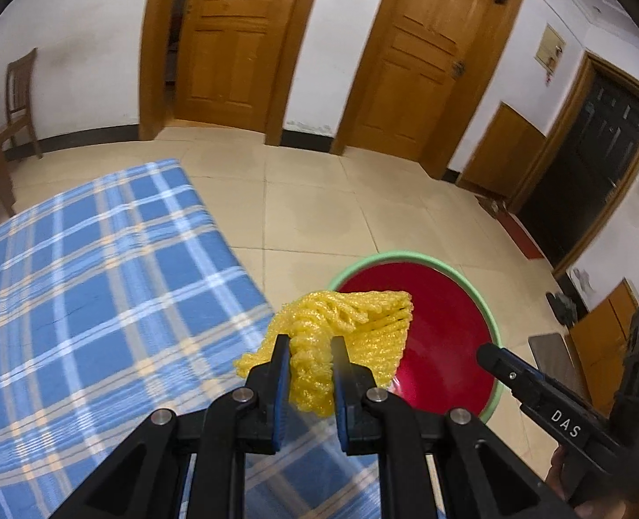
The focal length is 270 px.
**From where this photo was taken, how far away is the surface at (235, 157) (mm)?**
The surface at (235, 157) sits about 1467 millimetres away.

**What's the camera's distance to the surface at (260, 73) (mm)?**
The surface at (260, 73) sits about 1472 millimetres away.

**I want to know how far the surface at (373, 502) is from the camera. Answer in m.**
I'd estimate 0.13 metres.

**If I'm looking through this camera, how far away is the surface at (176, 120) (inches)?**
That's 67 inches.

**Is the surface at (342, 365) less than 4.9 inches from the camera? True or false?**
true

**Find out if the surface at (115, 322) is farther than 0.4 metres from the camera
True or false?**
false

